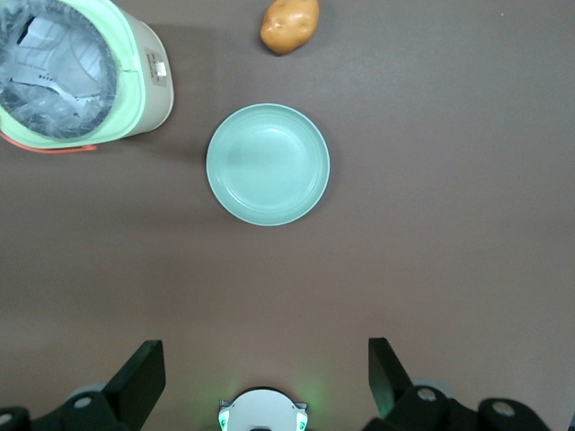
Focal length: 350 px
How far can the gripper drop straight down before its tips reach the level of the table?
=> ~443 millimetres
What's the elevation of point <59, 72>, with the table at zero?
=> ~186 millimetres
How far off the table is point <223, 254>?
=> ~0 millimetres
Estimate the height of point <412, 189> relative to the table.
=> ~0 millimetres
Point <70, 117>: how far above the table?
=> ~181 millimetres
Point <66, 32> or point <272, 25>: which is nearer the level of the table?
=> Point <272, 25>
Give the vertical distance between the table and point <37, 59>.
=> ~187 millimetres
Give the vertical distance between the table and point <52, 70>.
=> ~186 millimetres
